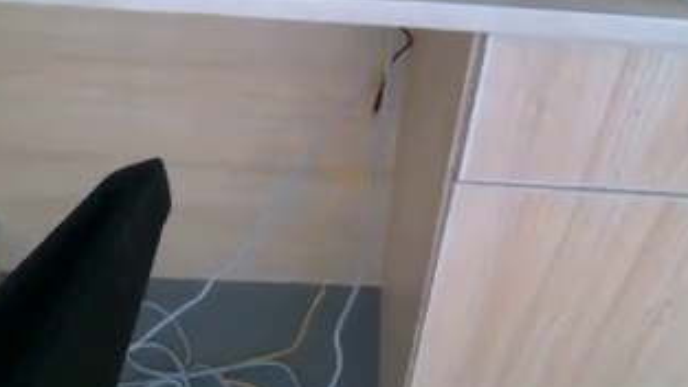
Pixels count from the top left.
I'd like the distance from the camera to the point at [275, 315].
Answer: 135.2cm.
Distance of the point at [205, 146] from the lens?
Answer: 115.2cm.
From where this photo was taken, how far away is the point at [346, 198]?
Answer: 122.0cm.
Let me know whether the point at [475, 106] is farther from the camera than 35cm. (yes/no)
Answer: Yes.
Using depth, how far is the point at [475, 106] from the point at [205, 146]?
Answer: 73.0cm.
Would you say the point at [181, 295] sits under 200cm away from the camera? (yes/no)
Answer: Yes.
